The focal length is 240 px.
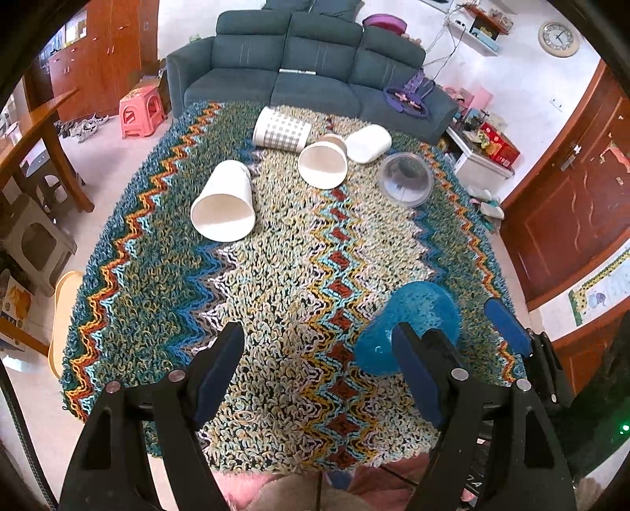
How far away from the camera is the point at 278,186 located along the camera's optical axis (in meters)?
0.328

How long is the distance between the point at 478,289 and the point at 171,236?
439 mm

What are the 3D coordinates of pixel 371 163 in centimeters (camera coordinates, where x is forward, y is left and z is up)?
(41.0, -10.1, 18.2)

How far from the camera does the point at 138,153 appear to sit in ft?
3.850

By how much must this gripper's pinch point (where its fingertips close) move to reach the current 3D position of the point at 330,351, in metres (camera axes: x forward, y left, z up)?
(0.098, -0.015, -0.053)

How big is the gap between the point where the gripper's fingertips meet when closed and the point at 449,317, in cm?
10.8

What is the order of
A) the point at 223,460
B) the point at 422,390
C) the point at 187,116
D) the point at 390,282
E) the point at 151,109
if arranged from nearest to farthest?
the point at 422,390
the point at 223,460
the point at 390,282
the point at 187,116
the point at 151,109

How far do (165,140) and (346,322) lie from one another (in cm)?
42.6

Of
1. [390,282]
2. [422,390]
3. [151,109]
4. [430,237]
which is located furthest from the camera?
[151,109]

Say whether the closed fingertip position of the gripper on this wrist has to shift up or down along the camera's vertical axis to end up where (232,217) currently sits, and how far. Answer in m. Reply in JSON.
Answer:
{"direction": "up", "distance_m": 0.084}

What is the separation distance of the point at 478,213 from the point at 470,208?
1.284 meters

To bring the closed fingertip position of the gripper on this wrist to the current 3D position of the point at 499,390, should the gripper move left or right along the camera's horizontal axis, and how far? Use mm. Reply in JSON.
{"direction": "right", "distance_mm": 67}

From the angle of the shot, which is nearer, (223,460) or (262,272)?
(223,460)

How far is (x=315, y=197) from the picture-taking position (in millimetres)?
336

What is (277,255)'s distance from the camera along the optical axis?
0.266 m

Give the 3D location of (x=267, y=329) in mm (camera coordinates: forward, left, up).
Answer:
(226, 46, -65)

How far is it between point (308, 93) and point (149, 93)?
114.5 centimetres

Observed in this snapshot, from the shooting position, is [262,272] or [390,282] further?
[390,282]

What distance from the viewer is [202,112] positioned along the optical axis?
409mm

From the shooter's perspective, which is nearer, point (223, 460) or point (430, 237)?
point (223, 460)

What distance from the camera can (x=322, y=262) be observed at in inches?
11.08

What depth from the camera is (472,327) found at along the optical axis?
27.9cm

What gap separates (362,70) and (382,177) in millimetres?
1748

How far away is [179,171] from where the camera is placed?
1.003 ft

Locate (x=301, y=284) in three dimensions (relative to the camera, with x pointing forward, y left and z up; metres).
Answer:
(0.260, 0.015, -0.024)

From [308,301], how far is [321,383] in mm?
87

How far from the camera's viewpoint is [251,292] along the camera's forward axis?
0.794 feet
